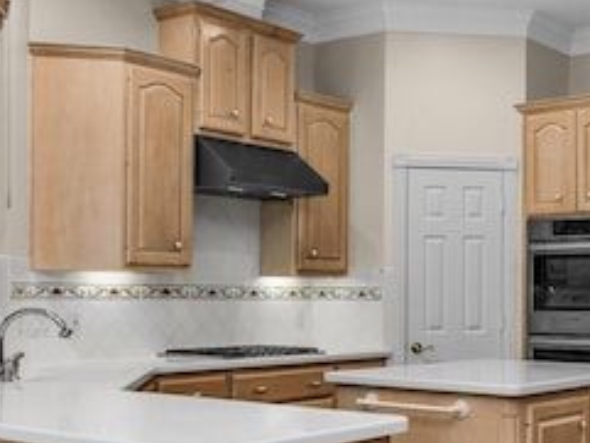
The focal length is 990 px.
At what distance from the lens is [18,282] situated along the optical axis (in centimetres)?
468

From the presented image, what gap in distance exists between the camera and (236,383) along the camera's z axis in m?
4.75

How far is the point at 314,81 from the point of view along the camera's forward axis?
633 cm

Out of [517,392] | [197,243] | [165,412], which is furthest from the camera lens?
[197,243]

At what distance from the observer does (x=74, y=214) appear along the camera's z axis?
4.77m

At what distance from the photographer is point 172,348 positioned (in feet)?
17.5

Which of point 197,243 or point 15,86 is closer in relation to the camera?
point 15,86

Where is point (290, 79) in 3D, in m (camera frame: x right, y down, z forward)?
(-0.01, -0.78, 5.70)

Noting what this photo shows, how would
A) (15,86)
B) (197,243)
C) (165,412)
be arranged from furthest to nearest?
(197,243) → (15,86) → (165,412)

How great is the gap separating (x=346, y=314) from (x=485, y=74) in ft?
5.49

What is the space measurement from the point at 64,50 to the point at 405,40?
2066 millimetres

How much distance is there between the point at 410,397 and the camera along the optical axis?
11.8 ft

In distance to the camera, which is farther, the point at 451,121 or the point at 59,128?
the point at 451,121

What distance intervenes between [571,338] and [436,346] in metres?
0.80

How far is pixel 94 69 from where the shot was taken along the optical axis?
483 cm

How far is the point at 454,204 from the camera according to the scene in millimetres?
5879

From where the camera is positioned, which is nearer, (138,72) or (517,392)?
(517,392)

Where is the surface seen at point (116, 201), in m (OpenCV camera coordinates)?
(-0.80, -0.08, 4.78)

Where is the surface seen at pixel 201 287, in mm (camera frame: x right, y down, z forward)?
(-491, 364, 5512)

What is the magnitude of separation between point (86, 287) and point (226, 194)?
3.16 ft

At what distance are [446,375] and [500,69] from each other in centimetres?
275

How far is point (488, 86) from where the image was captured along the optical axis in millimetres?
5963

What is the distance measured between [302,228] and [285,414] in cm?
335
